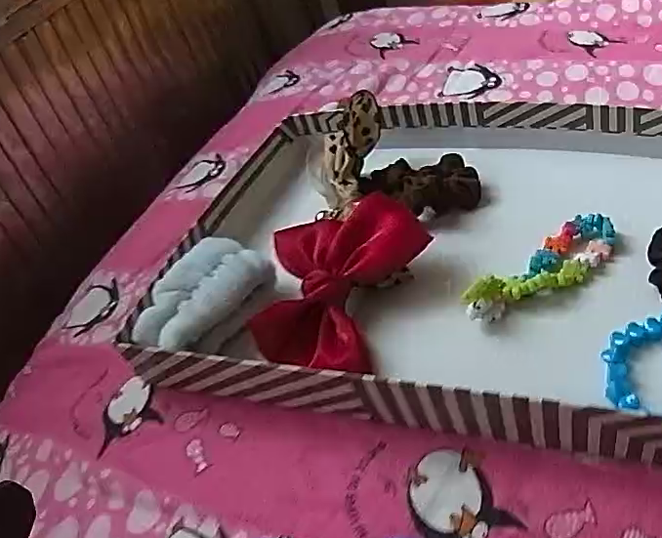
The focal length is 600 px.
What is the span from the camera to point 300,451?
10.29 inches

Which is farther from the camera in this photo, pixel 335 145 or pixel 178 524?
pixel 335 145

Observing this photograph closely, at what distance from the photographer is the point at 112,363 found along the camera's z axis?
0.354 metres

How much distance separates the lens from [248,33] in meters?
0.741

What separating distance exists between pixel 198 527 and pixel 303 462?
0.056 m

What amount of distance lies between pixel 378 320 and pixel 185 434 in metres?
0.114

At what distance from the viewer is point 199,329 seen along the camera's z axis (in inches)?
11.66

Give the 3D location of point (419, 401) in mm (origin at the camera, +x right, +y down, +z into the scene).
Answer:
(34, 52, 229)

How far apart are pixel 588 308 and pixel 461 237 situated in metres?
0.088

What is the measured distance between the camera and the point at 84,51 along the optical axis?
54.6cm

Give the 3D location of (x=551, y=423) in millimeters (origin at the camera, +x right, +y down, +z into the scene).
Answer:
(80, 55, 204)

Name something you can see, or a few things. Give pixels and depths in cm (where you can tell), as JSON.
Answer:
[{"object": "pale blue fluffy band", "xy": [207, 295]}, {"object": "striped tray", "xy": [479, 414], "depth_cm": 21.9}, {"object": "brown scrunchie", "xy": [421, 179], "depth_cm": 34.7}, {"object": "red bow", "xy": [337, 292], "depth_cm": 29.8}, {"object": "colourful bead string", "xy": [543, 266]}]

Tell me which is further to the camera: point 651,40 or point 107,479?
point 651,40

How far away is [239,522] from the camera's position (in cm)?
24.2

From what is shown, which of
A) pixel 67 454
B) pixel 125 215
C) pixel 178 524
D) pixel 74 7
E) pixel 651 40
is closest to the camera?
pixel 178 524

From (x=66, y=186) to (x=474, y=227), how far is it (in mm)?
408

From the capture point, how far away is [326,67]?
54.9 cm

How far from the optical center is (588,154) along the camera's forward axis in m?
0.357
